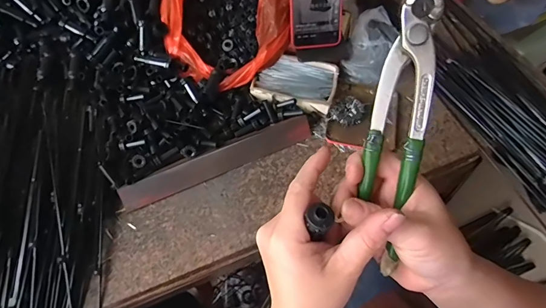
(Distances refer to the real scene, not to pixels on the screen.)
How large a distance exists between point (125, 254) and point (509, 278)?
412mm

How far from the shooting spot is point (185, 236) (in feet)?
1.54

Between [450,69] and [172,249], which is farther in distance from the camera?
[450,69]

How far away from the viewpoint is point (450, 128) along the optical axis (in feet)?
1.84

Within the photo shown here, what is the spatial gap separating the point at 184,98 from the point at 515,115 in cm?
49.5

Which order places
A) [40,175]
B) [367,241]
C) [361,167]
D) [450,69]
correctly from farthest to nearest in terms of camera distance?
[450,69] → [40,175] → [361,167] → [367,241]

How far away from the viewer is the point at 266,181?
1.681 ft

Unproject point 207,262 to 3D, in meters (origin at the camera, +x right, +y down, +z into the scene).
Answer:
(-0.084, 0.137, 0.454)

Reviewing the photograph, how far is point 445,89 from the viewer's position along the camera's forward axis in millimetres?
588

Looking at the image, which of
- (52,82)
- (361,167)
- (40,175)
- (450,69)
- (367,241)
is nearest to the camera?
(367,241)

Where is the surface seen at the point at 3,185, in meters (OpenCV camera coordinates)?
(-0.342, 0.040, 0.438)

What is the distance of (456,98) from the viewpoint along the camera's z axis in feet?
1.91

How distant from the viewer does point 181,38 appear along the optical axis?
553mm

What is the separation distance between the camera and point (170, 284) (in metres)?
0.46

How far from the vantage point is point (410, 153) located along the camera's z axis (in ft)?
0.84

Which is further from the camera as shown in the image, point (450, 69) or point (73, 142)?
point (450, 69)

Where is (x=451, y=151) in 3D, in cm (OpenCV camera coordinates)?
(26.1, -0.4, 54.4)

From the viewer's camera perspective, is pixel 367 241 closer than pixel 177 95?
Yes

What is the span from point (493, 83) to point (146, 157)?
55.1 centimetres

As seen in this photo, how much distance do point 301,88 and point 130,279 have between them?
14.46 inches

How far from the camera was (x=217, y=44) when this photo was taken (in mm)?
588

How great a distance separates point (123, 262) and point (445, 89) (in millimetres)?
543

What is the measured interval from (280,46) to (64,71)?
33.7cm
